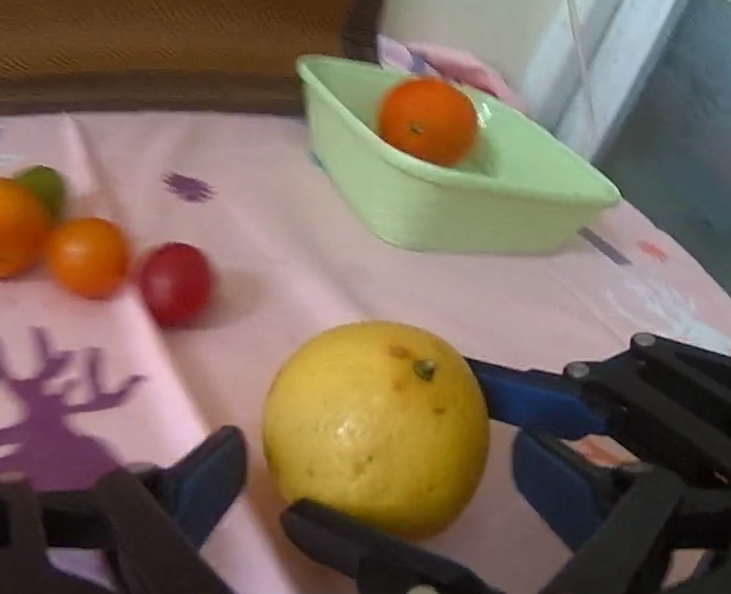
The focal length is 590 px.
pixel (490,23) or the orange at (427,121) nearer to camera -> The orange at (427,121)
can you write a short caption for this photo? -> a robotic gripper reaches around a yellow fruit on a pink patterned cloth, with more fruit nearby.
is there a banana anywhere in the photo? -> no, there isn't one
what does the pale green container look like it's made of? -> it looks like it's made of plastic.
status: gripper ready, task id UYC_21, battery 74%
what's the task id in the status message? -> the task id is UYC_21.
